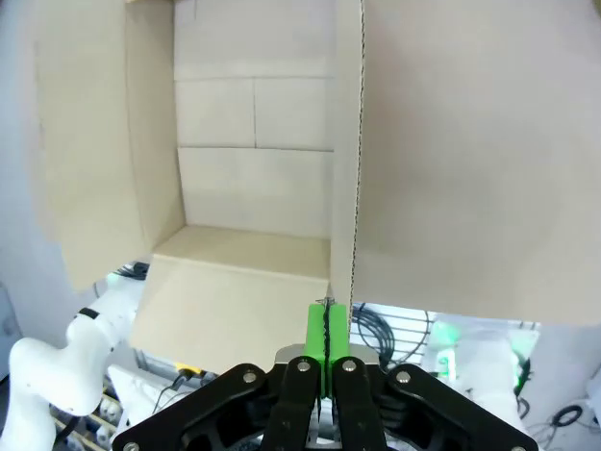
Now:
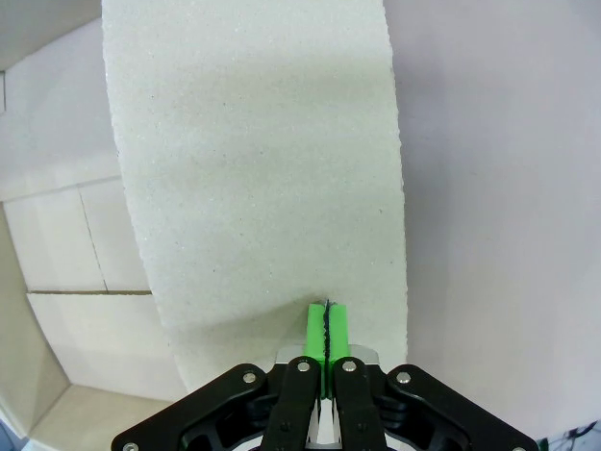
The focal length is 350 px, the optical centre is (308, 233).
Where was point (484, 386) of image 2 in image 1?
[483, 252]
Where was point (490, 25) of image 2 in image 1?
[508, 35]
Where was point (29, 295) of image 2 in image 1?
[179, 149]
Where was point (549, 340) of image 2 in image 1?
[528, 230]
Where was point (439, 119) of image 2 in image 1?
[472, 79]
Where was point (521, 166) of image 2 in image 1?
[514, 113]
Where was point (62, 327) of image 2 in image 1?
[202, 174]
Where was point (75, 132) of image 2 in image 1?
[258, 45]
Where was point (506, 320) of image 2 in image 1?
[499, 205]
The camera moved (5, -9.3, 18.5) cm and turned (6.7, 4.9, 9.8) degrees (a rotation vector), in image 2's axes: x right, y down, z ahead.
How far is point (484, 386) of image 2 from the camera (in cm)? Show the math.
Match in image 1: (483, 252)
Lens distortion: too large to triangulate
Depth ≈ 25.6 cm
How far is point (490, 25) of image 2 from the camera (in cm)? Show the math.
Match in image 1: (508, 35)
Lens distortion: too large to triangulate
Depth ≈ 17.2 cm
